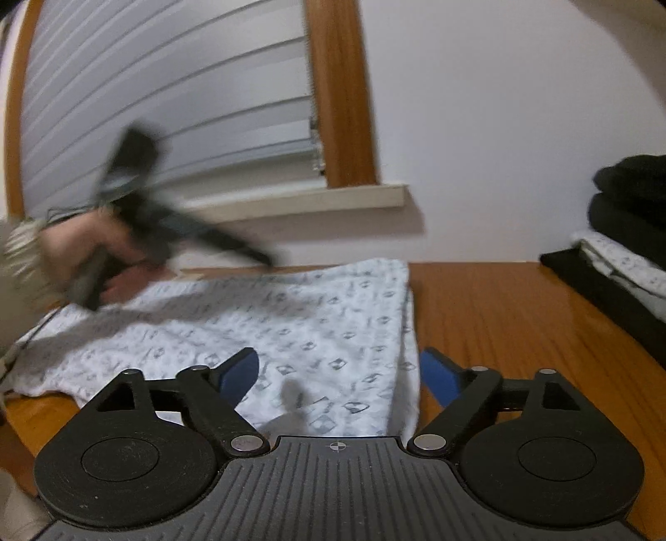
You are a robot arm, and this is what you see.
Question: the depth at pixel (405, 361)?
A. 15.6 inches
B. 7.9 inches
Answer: B.

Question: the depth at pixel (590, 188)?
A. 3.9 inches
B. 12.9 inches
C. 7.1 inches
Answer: B.

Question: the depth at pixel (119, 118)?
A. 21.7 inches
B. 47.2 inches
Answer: A.

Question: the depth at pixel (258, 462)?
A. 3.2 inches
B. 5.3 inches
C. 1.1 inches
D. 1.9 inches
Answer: D.

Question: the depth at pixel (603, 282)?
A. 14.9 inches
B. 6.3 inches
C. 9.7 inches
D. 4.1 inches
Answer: C.

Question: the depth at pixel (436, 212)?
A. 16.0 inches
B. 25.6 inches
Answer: A.

